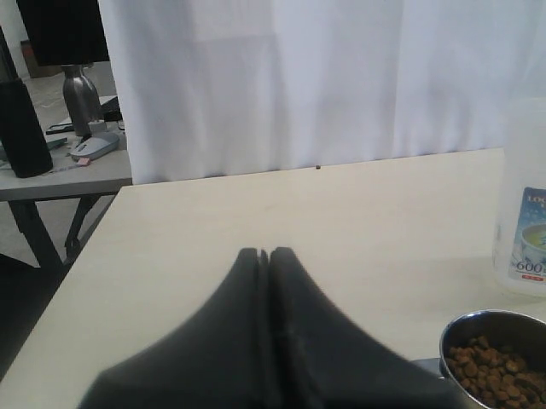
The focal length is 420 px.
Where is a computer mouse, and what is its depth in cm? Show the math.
Location: (103, 142)
Endpoints: (72, 157), (117, 135)
Size in pixels = √((117 − 72)² + (157 − 135)²) = 50 px
True size ≈ 11.5 cm
Depth = focal length × true size ÷ size in pixels = 420 × 11.5 ÷ 50 = 96.6 cm
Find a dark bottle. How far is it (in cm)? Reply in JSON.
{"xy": [21, 135], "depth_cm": 79.9}
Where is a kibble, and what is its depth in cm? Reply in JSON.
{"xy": [496, 375], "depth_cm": 25.9}
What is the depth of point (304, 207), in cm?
57.9
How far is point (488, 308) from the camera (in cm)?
38.4
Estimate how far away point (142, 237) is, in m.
0.550
